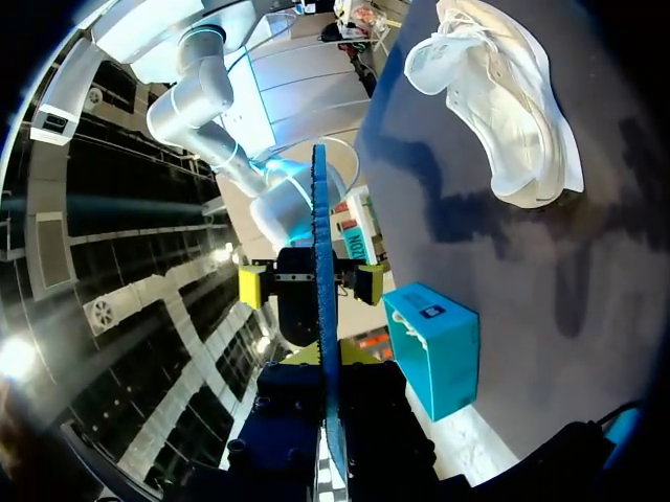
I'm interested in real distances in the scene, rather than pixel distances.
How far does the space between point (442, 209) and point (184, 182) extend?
6.889 m

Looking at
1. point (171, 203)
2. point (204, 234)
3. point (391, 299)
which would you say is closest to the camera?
point (391, 299)

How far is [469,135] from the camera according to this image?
0.900ft

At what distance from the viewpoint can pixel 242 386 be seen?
5.583m

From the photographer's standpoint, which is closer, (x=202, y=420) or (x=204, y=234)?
(x=202, y=420)

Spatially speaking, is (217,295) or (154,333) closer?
(154,333)

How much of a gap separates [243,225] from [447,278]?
2122 millimetres

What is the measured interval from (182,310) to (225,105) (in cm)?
560.9

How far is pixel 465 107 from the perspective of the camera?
16.0 cm

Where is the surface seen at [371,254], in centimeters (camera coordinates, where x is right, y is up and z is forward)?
(31.2, 1.3, 181.1)

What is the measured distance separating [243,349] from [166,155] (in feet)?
21.060

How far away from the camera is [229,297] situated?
20.708ft

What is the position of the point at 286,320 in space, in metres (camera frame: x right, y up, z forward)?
(-0.051, -0.070, 0.230)

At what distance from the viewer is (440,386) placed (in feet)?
1.344

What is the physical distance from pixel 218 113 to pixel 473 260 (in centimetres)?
58.9

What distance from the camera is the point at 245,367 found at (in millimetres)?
6116

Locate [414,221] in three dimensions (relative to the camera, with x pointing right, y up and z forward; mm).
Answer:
(243, 106, 632)

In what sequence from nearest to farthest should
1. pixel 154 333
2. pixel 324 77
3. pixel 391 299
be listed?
pixel 391 299
pixel 324 77
pixel 154 333

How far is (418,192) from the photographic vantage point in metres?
0.546

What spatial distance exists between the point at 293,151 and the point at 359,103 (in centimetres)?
89.2

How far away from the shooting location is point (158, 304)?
3.743 m

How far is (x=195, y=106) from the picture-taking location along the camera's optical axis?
28.3 centimetres
